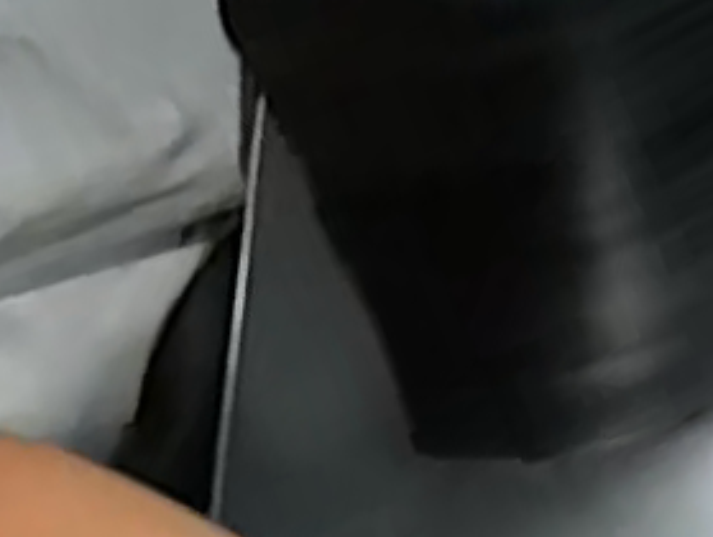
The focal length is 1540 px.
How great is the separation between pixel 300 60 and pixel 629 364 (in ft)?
0.583

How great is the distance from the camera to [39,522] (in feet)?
1.098

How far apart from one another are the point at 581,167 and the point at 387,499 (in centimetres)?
19.7

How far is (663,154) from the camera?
0.376 meters

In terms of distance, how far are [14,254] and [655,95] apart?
0.315 metres

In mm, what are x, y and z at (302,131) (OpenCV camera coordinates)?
(-13, -32, 363)

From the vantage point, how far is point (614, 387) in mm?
478

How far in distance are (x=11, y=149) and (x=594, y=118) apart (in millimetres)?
288

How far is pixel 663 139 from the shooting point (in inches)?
14.63

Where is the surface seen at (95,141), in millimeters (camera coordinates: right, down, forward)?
(-98, -48, 577)

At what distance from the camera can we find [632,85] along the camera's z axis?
35.1 cm

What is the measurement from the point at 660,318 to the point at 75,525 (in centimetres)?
19.2

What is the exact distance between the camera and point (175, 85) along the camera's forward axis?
60.3cm

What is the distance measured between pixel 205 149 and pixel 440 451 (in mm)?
161

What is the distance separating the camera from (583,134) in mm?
363

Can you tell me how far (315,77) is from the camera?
34.1 cm

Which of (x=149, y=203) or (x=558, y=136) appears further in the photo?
(x=149, y=203)

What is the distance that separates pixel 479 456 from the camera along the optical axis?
1.688 feet

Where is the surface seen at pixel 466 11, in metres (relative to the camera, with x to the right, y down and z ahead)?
(0.023, -0.055, 0.325)
